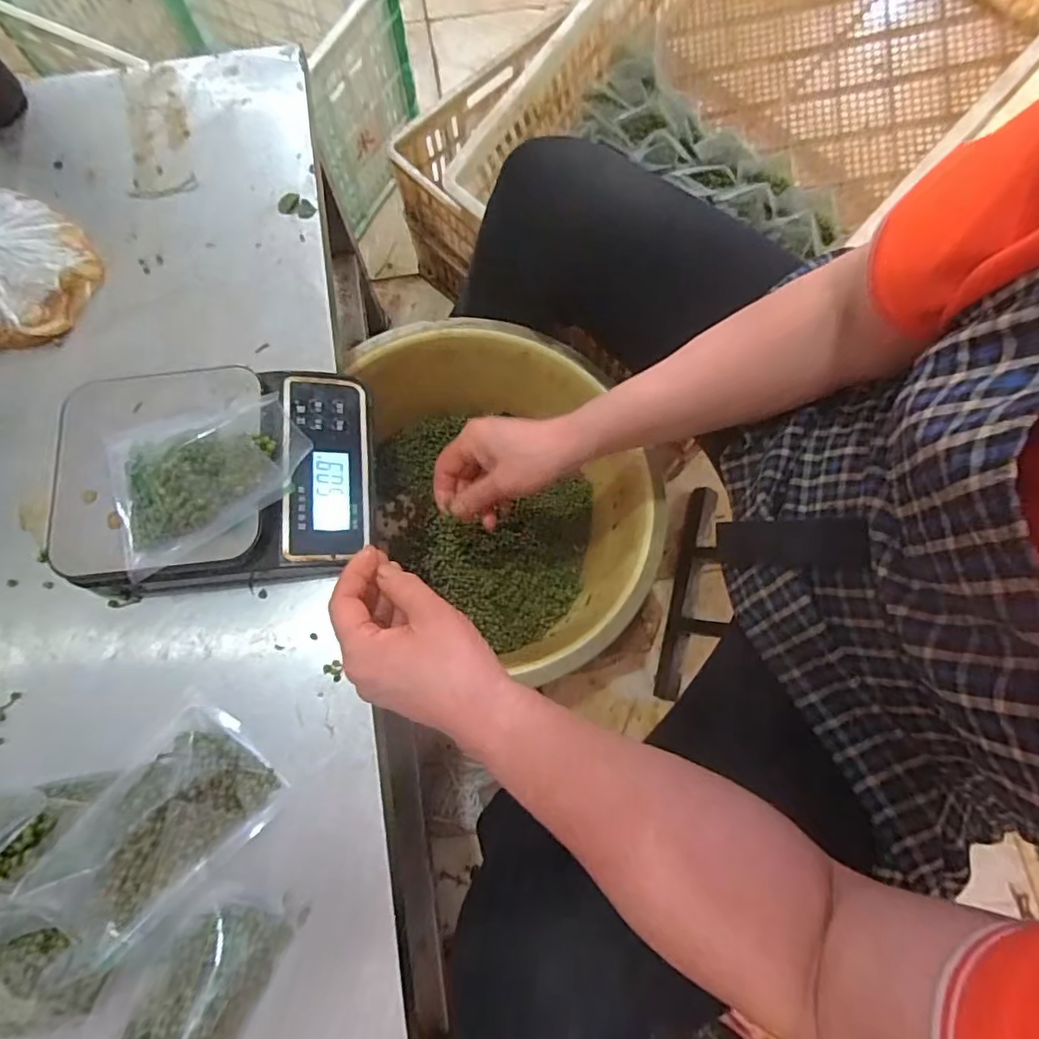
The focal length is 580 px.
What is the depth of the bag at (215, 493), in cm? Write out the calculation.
Opposite edges: (125, 553), (310, 443)
Physical size ≈ 14.1 cm
Size in the image = √((310 − 125)² + (553 − 443)²) = 215 px
Distance = focal length × physical size / size in the image = 580 × 14.1 / 215 = 38.0 cm
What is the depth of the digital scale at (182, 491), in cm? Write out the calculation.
Opposite edges: (51, 496), (371, 461)
Physical size ≈ 23.5 cm
Size in the image = √((371 − 51)² + (496 − 461)²) = 322 px
Distance = focal length × physical size / size in the image = 580 × 23.5 / 322 = 42.3 cm
